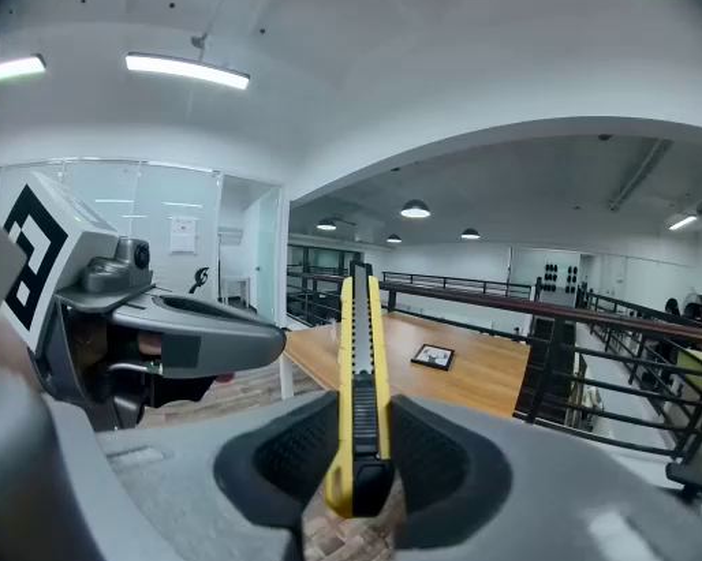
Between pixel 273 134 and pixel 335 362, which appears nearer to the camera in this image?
pixel 335 362

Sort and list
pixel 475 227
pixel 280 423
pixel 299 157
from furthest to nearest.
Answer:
pixel 475 227 → pixel 299 157 → pixel 280 423

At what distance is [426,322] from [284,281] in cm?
270.1

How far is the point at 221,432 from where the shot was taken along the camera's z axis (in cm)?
5.5

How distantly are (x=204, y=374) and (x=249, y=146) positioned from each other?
3.617m

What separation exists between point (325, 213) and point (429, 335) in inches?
220.48

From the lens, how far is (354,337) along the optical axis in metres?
0.128

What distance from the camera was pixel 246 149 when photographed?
8.731 ft

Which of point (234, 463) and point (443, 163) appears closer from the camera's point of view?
point (234, 463)

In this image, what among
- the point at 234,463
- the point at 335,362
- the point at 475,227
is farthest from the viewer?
the point at 475,227

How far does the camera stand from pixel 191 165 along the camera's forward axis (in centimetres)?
223.7

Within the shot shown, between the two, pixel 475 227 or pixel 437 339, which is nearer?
pixel 437 339

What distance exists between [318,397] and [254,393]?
2.021 meters

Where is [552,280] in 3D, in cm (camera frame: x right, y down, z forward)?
(587.8, -9.2, 453.1)

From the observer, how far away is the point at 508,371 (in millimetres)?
656

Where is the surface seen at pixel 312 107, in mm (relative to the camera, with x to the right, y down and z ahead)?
(-502, -2169, 2162)

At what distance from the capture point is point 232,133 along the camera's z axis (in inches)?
97.17

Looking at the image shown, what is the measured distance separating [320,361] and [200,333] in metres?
0.736

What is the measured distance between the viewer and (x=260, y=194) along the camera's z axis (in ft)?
12.408

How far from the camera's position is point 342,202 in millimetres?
6060

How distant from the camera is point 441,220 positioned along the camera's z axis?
5.996 meters

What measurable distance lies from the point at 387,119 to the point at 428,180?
2.960 m

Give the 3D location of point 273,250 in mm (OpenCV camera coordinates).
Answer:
(-1322, -522, 3432)
